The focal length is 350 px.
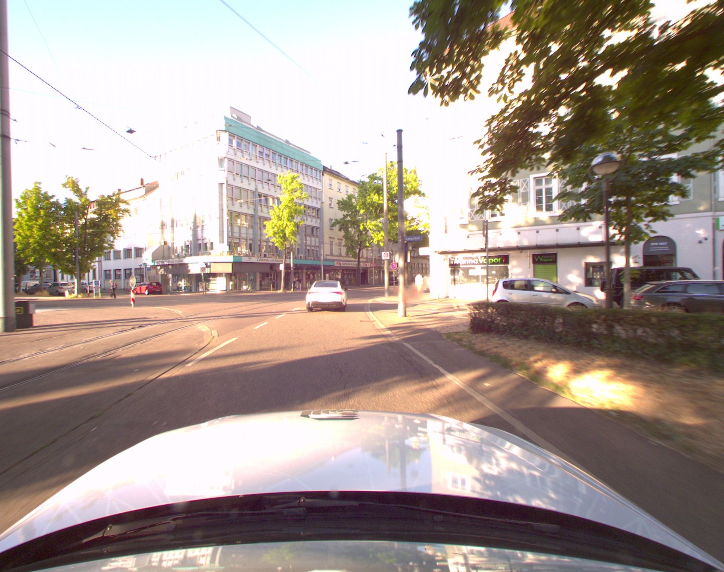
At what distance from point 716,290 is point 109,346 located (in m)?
17.7

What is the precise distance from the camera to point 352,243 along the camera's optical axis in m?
56.3

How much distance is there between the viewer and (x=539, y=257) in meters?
23.4

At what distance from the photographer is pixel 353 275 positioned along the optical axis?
63.9m

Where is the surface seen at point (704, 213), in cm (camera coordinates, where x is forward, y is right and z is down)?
(1998, 1733, -369)

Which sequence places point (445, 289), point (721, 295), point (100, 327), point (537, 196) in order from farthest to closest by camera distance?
point (445, 289), point (537, 196), point (721, 295), point (100, 327)

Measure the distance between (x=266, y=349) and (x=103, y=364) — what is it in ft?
10.0

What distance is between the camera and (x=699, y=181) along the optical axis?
20.1m

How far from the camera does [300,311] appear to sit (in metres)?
16.6

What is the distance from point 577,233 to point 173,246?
41.8 m

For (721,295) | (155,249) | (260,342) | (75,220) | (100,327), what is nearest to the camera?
(260,342)

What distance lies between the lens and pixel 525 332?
843 cm

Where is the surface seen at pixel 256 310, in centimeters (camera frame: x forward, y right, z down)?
(1702, -528, 118)

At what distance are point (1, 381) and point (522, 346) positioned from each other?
908 centimetres

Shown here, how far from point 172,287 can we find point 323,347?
36418 millimetres

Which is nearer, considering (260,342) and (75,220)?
(260,342)

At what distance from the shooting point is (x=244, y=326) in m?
11.1

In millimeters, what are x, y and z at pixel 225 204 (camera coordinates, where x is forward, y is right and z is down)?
(37974, -15397, -8961)

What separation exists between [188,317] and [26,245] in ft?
89.7

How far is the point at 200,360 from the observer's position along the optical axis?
6.33 metres

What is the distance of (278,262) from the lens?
4237 cm

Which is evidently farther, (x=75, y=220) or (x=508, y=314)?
(x=75, y=220)

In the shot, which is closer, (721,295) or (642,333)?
(642,333)
